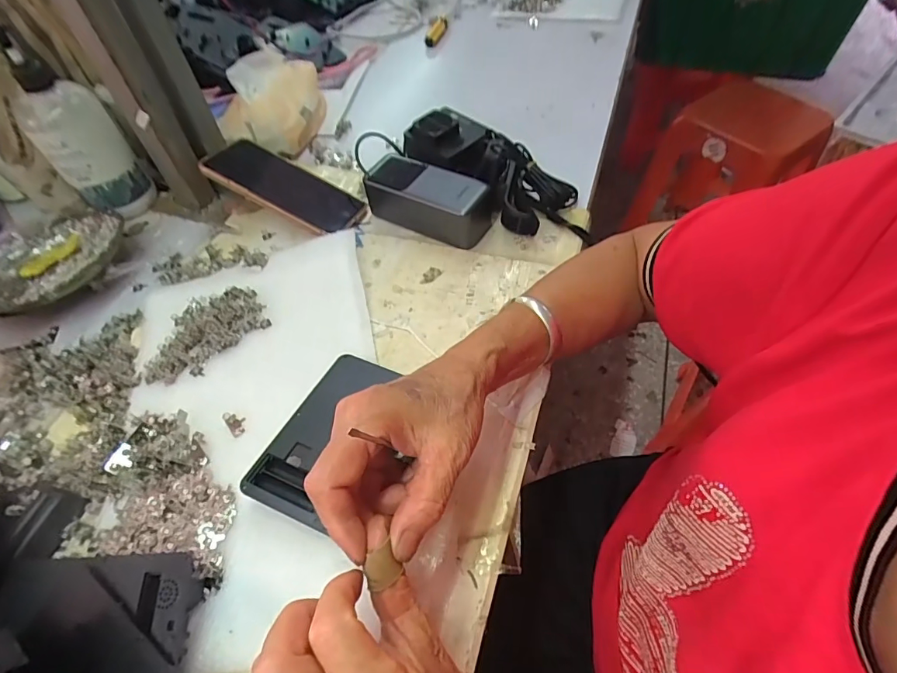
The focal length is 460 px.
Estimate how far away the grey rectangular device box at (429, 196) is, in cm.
47.9
